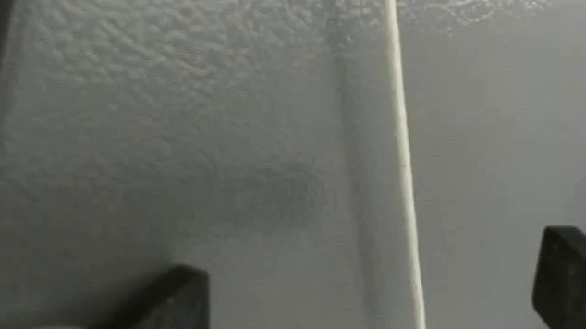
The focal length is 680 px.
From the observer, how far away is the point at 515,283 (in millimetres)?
241

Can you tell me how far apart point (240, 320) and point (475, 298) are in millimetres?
98

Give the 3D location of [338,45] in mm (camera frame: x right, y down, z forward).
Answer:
(10, -28, 160)

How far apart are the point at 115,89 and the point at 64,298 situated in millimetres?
41

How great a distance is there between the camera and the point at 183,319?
0.424ft

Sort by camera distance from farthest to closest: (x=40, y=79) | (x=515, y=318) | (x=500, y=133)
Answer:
(x=515, y=318) > (x=500, y=133) > (x=40, y=79)

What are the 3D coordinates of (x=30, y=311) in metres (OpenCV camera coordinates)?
(-0.049, 0.027, 0.121)

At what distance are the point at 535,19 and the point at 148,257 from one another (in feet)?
0.474

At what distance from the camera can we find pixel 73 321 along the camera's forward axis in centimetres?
12.7

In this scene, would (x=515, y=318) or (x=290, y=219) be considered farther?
(x=515, y=318)

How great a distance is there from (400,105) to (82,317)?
0.317ft

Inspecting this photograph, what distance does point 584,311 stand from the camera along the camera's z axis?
0.145 m

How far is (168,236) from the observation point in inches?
5.44

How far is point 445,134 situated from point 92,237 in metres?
0.108

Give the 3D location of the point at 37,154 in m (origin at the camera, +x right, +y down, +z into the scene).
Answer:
(-0.045, -0.002, 0.116)

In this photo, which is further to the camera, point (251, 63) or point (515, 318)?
point (515, 318)

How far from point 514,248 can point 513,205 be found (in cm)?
1.6

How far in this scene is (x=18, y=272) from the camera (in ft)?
0.386

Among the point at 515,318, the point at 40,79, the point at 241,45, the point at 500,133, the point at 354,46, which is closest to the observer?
the point at 40,79

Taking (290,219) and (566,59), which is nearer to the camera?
(290,219)

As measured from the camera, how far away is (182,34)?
132mm

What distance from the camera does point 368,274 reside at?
0.603 ft

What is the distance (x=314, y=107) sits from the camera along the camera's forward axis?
0.521ft
